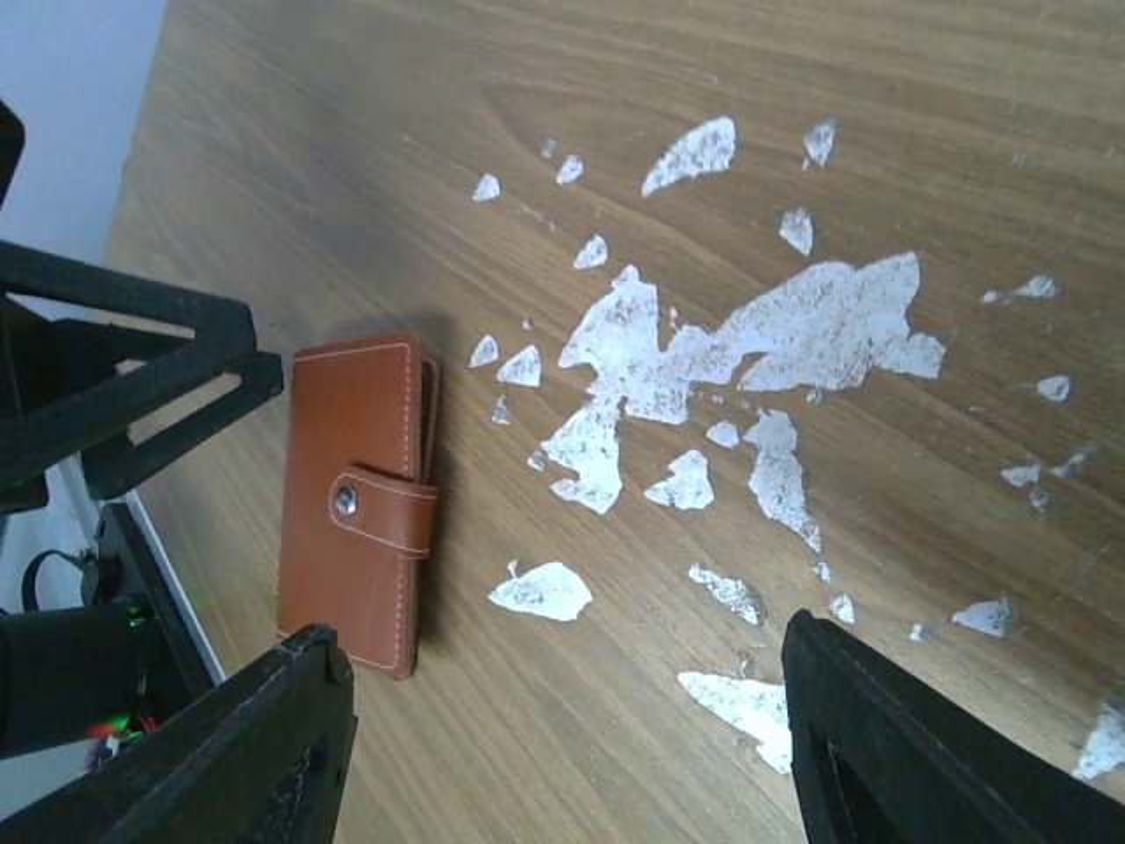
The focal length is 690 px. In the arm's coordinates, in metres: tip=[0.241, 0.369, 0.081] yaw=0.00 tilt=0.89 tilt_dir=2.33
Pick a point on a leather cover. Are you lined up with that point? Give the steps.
Leather cover: pixel (364, 394)
Going straight down, the gripper lands at: (773, 611)
Offset right in the image ≈ -0.126 m
Offset up in the image ≈ 0.060 m
Image right, in the arm's axes = (cos(yaw), sin(yaw)) = (cos(0.00), sin(0.00)) = (1.000, 0.000)
Image up, in the arm's axes = (-sin(yaw), cos(yaw)) = (0.000, 1.000)
Move = offset right × image right + offset up × image up = -0.126 × (1.000, 0.000) + 0.060 × (0.000, 1.000) = (-0.126, 0.060) m
New position = tip + move = (0.241, 0.369) + (-0.126, 0.060) = (0.115, 0.429) m
Distance to move = √((-0.126)² + 0.060²) = 0.140 m
Lined up (within 0.02 m)? 0.140 ≥ 0.02, so no
